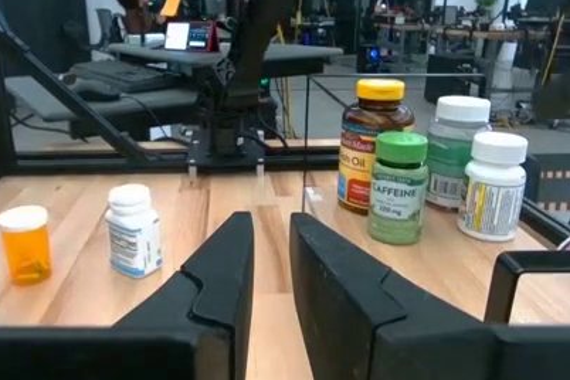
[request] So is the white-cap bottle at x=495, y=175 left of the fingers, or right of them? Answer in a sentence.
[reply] The side of the gripper that the white-cap bottle at x=495, y=175 is on is the right.
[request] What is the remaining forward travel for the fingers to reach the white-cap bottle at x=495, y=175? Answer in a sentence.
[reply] The along-axis distance from the fingertips to the white-cap bottle at x=495, y=175 works out to 11.0 in.
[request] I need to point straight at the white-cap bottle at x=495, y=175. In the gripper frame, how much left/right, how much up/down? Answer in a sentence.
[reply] Aligning the claw with the white-cap bottle at x=495, y=175 in gripper coordinates takes 8.8 in right and 4.3 in down.
